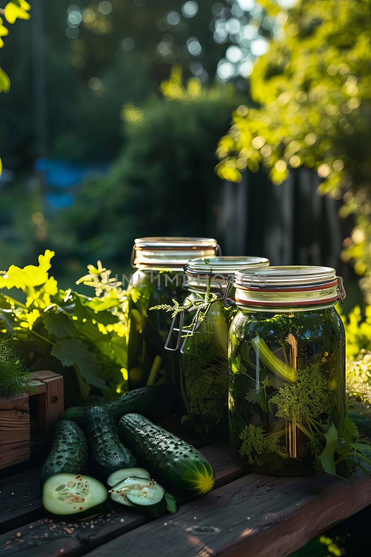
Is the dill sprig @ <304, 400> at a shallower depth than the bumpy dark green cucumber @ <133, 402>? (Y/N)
Y
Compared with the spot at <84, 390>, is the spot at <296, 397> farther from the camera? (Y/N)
N
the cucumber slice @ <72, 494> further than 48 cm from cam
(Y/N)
Y
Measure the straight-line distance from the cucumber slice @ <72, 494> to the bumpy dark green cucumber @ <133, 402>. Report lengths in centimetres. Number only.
18.8
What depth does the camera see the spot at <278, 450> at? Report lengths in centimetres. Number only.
75.3
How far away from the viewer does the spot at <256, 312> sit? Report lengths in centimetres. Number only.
76.2
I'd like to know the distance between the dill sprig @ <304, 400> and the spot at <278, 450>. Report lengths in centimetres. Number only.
5.3
